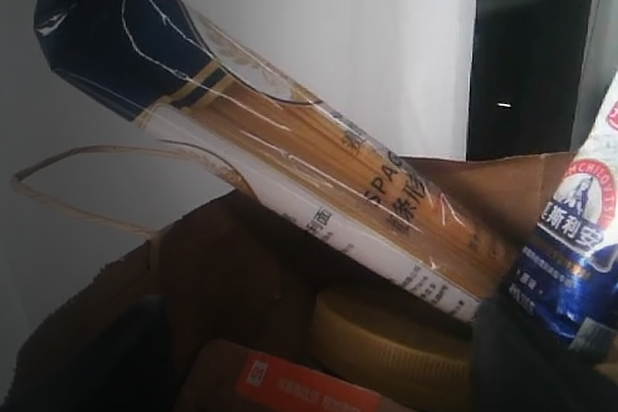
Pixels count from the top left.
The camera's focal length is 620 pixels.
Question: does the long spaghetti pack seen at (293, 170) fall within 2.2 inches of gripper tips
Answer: No

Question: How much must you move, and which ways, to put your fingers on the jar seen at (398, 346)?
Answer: Right: 1 inch, then down: 2 inches, then forward: 3 inches

